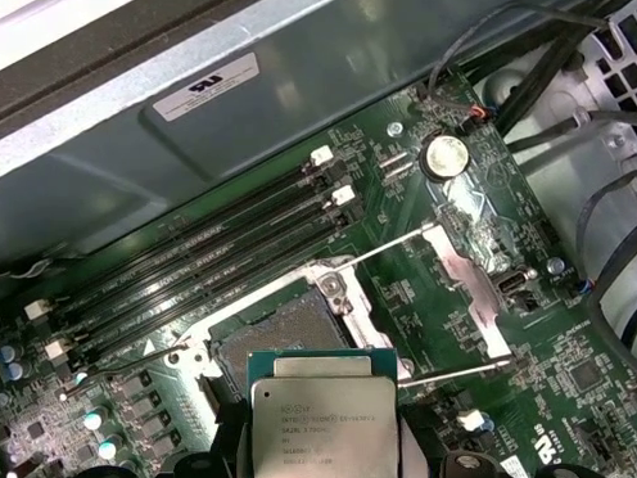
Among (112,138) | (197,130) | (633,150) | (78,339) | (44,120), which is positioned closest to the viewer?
(44,120)

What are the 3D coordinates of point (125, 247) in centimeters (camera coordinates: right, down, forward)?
(-9.4, 0.4, 24.2)

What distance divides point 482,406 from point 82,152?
0.207 meters

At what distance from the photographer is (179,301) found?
0.792ft

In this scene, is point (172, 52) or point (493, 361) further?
point (493, 361)

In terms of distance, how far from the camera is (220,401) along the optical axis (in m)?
0.239

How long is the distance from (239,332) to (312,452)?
103 millimetres

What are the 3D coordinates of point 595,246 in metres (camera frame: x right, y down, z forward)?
(0.141, 0.003, 0.264)

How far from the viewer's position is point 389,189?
24.8 cm

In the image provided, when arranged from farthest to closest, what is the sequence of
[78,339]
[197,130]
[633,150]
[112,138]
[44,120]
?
1. [633,150]
2. [78,339]
3. [197,130]
4. [112,138]
5. [44,120]

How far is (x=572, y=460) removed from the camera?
0.245m

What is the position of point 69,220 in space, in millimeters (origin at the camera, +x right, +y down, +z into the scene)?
(-97, -7, 192)

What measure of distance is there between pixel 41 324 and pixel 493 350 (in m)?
0.210

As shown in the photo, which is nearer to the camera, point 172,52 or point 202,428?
point 172,52

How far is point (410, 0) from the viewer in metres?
0.148

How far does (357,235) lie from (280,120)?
0.233ft

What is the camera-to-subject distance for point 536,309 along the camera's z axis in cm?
24.6

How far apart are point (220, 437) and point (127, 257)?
0.138 metres

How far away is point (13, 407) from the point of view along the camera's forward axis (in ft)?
0.779

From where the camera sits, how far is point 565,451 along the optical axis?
9.65 inches

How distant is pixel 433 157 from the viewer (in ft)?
0.804

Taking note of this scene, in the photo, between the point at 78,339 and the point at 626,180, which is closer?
the point at 78,339

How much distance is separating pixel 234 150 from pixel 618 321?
20.9cm
